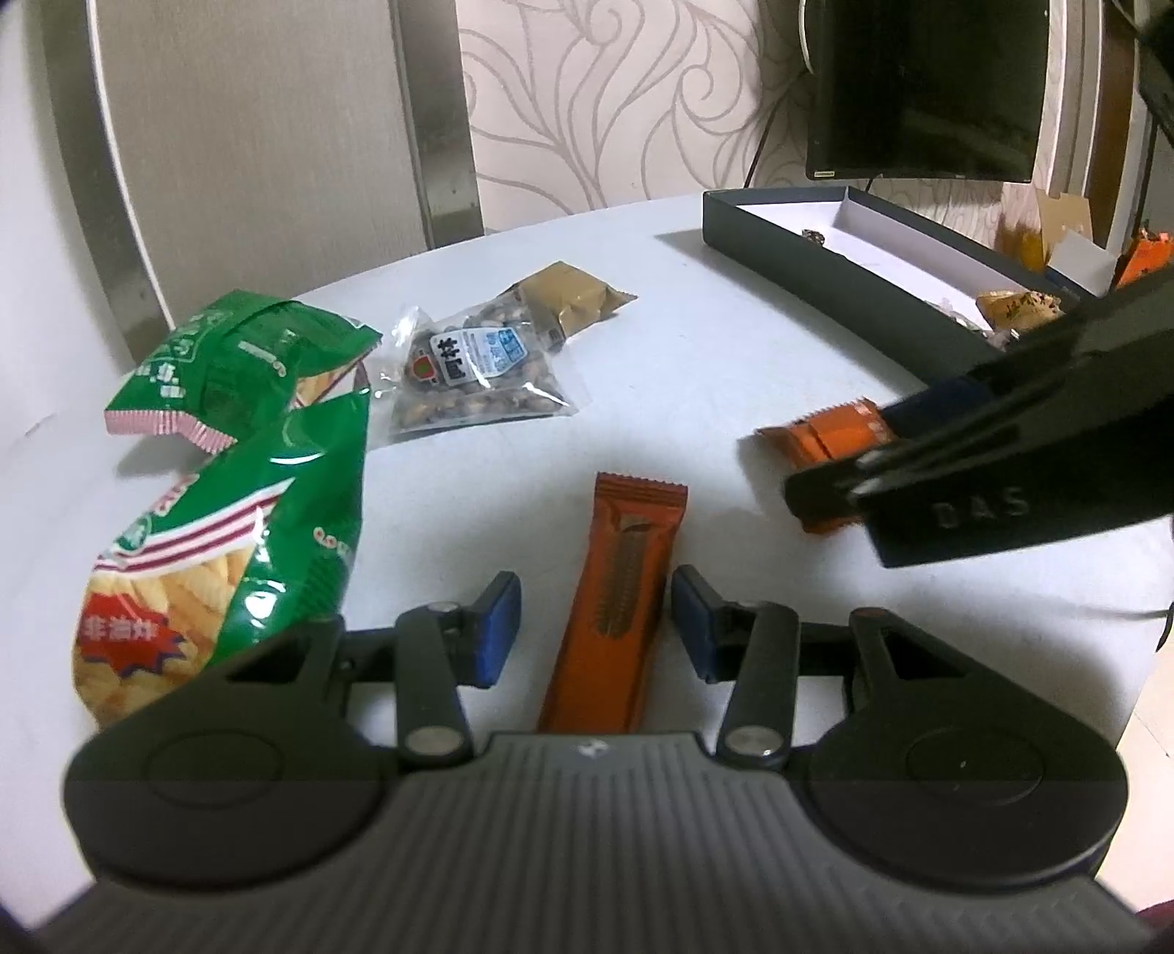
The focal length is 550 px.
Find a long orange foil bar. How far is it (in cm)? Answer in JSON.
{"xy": [621, 579], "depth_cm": 16.3}
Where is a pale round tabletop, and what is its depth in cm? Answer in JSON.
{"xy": [698, 382], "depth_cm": 26.4}
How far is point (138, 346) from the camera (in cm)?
39.1
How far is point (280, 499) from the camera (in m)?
0.120
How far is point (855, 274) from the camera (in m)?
0.278
